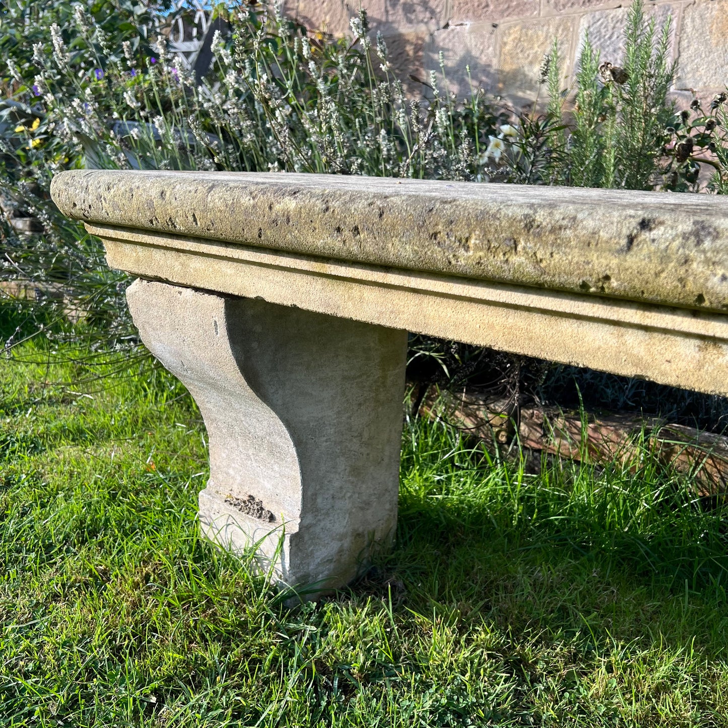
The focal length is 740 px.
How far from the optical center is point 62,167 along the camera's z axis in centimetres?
366

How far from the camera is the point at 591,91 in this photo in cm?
224

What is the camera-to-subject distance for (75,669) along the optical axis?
155cm

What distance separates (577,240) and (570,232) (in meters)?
0.01

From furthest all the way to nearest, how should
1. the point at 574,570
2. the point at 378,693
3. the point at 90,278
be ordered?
1. the point at 90,278
2. the point at 574,570
3. the point at 378,693

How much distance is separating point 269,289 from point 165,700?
0.88 m

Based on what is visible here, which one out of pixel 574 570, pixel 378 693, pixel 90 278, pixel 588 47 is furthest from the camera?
pixel 90 278

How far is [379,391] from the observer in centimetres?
178

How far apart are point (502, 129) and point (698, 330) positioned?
7.50 ft

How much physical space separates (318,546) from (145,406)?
4.19ft

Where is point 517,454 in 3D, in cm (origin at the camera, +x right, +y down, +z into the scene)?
(49, 29, 236)

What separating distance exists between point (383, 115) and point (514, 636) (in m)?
2.03

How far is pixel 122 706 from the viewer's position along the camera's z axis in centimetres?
147

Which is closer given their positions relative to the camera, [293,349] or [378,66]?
[293,349]

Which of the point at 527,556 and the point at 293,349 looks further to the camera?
the point at 527,556

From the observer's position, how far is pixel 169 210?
1.30m

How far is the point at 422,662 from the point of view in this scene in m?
1.58

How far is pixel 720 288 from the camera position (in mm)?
741

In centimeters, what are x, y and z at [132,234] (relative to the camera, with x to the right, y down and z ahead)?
(-47, -26, 149)

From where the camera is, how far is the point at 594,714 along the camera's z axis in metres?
1.47

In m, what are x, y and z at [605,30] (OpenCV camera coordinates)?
(0.97, -1.34, 2.96)

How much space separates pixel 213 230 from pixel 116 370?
184cm

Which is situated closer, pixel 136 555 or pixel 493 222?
pixel 493 222
